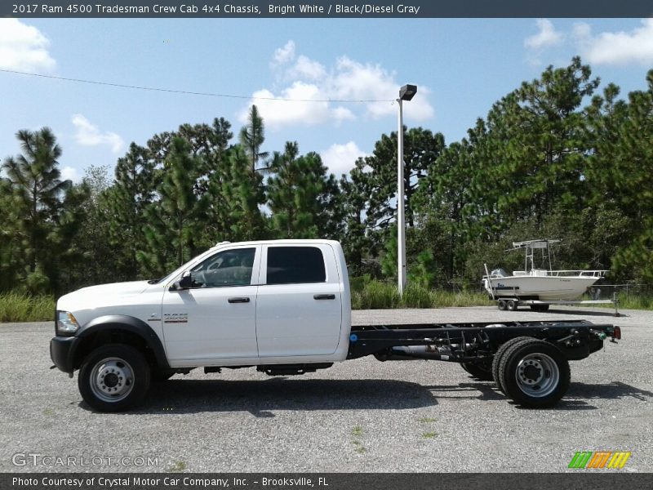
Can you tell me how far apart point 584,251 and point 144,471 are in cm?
3996

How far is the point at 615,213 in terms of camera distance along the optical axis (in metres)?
39.0

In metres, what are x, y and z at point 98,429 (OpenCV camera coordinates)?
(-2.41, 1.95, 6.65)

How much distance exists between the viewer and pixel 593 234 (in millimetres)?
39969

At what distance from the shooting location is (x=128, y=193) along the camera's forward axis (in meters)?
46.5

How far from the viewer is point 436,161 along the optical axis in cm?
5378

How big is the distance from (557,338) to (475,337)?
42.8 inches

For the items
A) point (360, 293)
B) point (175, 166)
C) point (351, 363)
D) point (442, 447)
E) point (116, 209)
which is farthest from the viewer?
point (116, 209)

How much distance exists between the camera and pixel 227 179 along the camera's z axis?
38844 mm

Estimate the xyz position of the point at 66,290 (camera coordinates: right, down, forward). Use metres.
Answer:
(-11.63, 2.03, 28.16)

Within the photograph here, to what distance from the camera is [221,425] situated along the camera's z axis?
6.83 m

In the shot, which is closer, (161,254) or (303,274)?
(303,274)

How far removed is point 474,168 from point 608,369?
4018 centimetres

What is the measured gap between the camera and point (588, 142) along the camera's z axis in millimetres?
40219

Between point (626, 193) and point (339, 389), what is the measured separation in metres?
35.4

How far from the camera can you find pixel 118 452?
5863mm

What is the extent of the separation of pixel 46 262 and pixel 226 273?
71.1 ft

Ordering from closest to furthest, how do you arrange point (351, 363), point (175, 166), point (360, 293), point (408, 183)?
1. point (351, 363)
2. point (360, 293)
3. point (175, 166)
4. point (408, 183)

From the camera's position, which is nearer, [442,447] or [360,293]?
[442,447]

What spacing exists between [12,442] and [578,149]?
41.4 meters

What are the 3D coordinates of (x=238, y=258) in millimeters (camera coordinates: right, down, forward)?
(-1113, 171, 7984)

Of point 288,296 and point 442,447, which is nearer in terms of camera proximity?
point 442,447

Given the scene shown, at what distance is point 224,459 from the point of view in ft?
18.4
